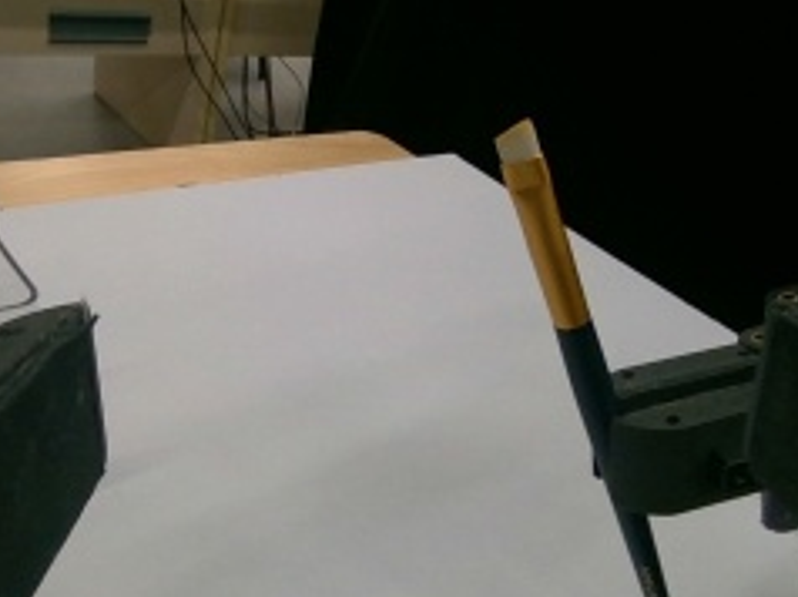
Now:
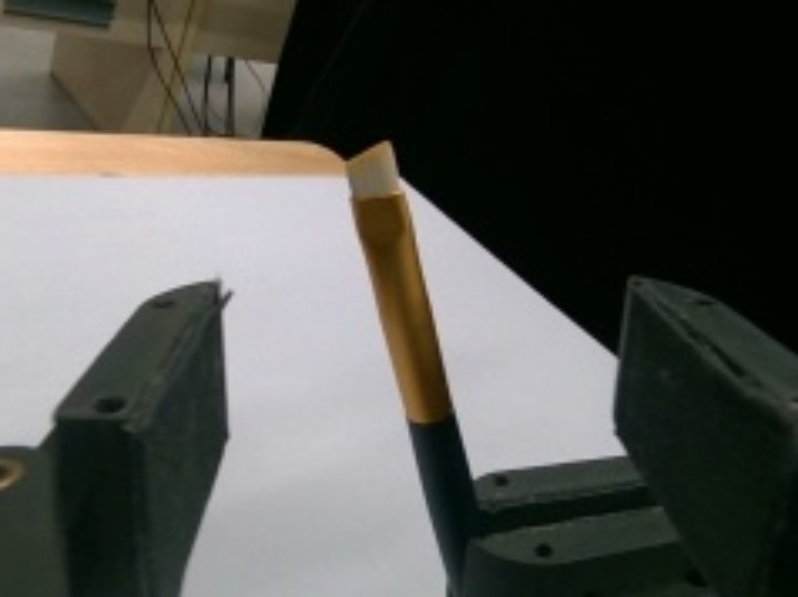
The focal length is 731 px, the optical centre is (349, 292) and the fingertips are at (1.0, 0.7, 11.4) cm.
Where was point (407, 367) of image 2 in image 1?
[553, 285]
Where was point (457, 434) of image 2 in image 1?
[595, 336]
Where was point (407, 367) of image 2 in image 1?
[553, 285]
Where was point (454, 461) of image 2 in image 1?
[594, 358]
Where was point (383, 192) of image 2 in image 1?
[528, 157]
